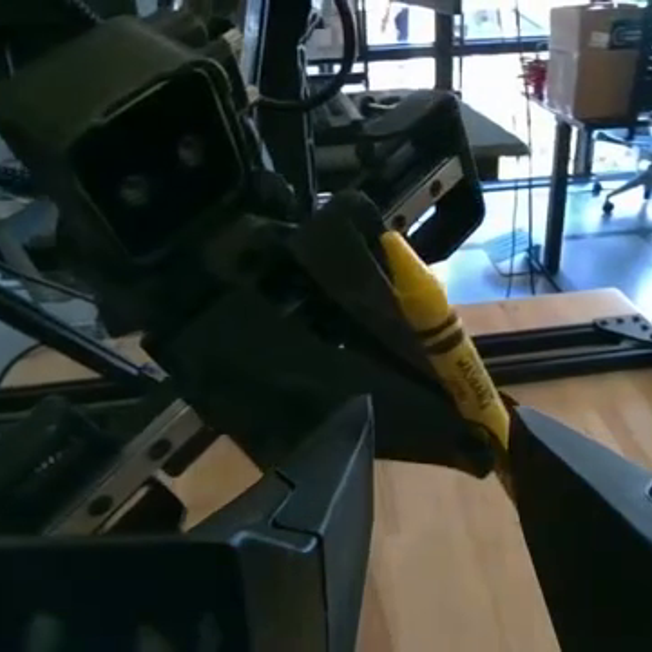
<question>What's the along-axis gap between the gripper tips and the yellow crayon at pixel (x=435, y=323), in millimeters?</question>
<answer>around 11 millimeters</answer>
